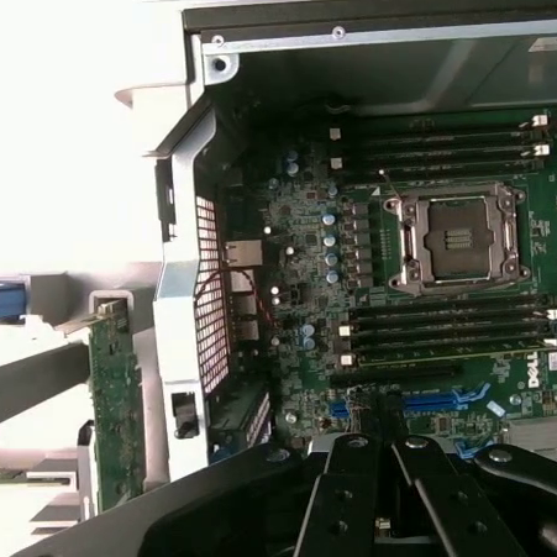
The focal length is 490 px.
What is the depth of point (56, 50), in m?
0.36
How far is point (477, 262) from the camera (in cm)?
34.9
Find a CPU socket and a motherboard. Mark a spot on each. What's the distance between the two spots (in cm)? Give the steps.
CPU socket: at (457, 232), depth ≈ 34.8 cm
Motherboard: at (452, 276), depth ≈ 34.9 cm
Difference in the image plane ≈ 3.1 cm
Depth difference = 34.9 − 34.8 = 0.1 cm
Total distance = √(difference in the image plane² + depth difference²) = √(3.1² + 0.1²) = 3.1 cm
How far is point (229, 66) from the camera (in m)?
0.20
